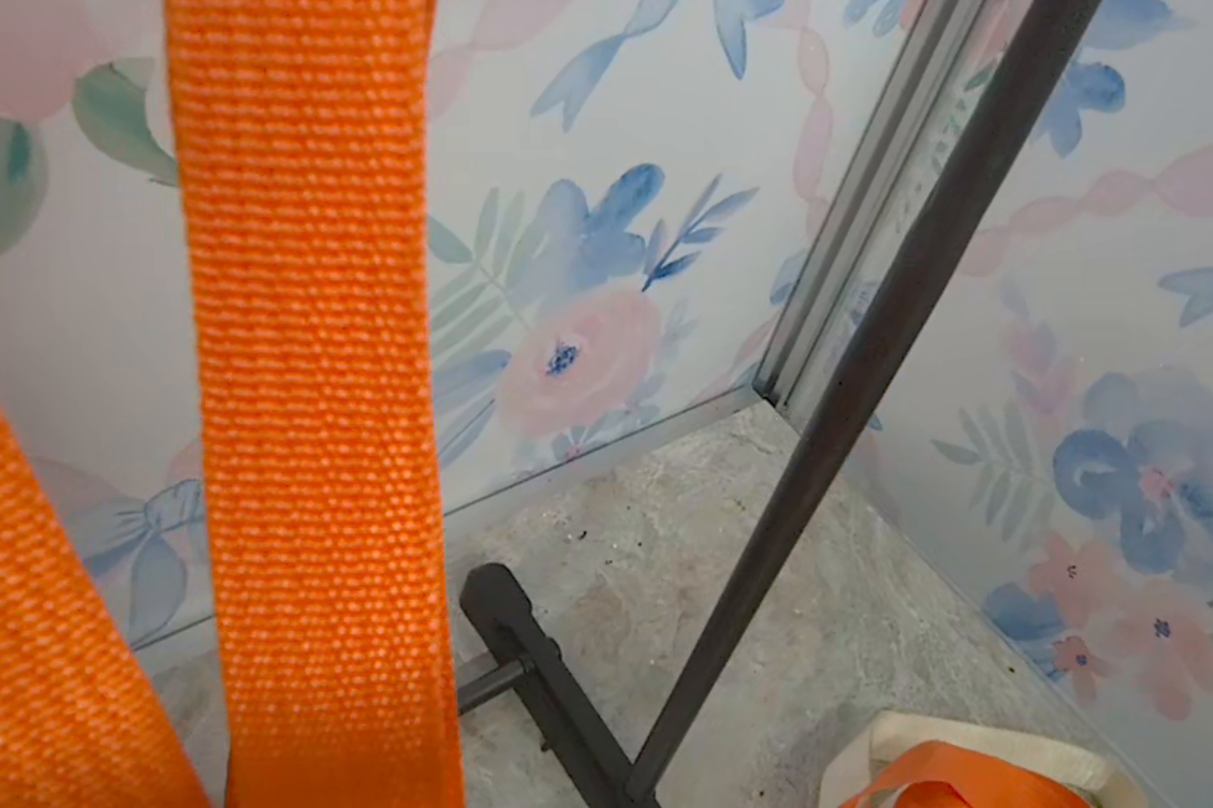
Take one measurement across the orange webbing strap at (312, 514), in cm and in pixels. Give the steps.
Actual span ≈ 2.5 cm
Opposite edges: (208, 519), (438, 509)
Span in pixels = √((438 − 208)² + (519 − 509)²) = 230 px
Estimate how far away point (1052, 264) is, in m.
0.682
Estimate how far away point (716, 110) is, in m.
0.595
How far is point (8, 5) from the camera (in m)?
0.314
